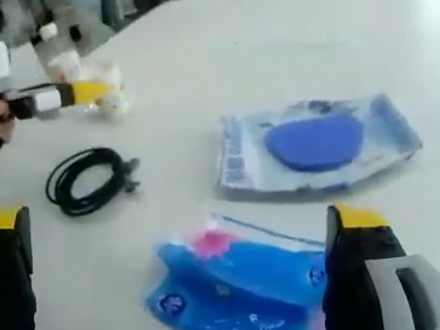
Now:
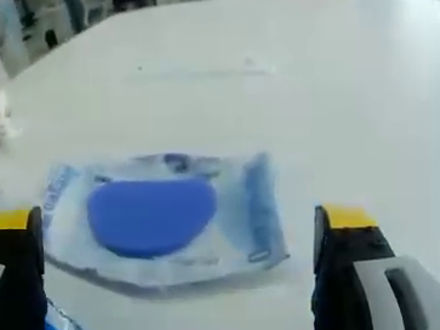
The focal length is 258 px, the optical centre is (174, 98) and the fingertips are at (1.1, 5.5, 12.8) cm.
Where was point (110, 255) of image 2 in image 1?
[306, 174]
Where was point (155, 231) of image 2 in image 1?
[335, 148]
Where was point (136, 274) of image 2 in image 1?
[339, 177]
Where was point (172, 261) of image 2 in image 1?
[355, 164]
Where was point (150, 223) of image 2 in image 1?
[329, 144]
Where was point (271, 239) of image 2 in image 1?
[411, 138]
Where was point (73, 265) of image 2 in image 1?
[283, 189]
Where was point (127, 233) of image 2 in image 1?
[317, 154]
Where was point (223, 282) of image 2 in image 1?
[392, 167]
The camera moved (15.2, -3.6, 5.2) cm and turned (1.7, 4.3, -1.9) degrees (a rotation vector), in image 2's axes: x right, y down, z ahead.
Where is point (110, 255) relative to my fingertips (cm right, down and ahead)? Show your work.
Same point in image 1: (306, 174)
Lens distortion: too large to triangulate
Depth ≈ 16.0 cm
Right of the camera ≈ -4.7 cm
Down from the camera ≈ 11.5 cm
Offset = (right, down, depth) - fingertips = (-4.7, 11.5, 16.0) - (1.1, 5.5, 12.8) = (-5.8, 6.0, 3.2) cm
Is that point where the fingertips would close? no
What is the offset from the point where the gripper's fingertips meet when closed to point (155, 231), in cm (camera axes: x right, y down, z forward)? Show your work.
Same point in image 1: (335, 148)
Lens distortion: too large to triangulate
Depth ≈ 16.9 cm
Right of the camera ≈ -1.4 cm
Down from the camera ≈ 9.6 cm
Offset = (right, down, depth) - fingertips = (-1.4, 9.6, 16.9) - (1.1, 5.5, 12.8) = (-2.5, 4.1, 4.1) cm
Is that point where the fingertips would close? no
